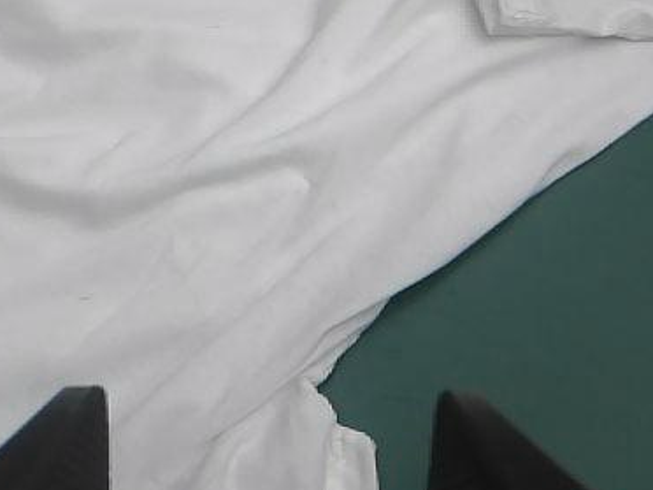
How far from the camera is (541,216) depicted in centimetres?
41.6

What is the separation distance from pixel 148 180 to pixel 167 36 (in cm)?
8.4

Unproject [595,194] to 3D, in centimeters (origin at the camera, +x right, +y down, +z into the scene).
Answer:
(12.5, -2.4, 41.8)

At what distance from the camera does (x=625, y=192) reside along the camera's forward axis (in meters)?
0.418

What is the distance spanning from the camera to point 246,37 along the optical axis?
1.498 feet

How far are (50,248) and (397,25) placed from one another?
0.696 ft

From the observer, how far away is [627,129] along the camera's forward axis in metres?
0.428

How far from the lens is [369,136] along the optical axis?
43.4cm

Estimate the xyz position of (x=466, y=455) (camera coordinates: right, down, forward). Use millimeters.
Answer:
(16, 25, 105)

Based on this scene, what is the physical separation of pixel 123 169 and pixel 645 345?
25.8 cm

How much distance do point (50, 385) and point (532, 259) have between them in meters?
0.232

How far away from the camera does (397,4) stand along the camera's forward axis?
46.0 centimetres

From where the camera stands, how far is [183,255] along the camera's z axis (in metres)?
0.419

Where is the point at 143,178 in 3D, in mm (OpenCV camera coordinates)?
(-93, -34, 433)

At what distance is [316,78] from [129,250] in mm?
131

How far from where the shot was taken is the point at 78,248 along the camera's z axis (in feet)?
1.385

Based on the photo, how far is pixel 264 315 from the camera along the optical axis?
407mm

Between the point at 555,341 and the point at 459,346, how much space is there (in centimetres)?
4.2
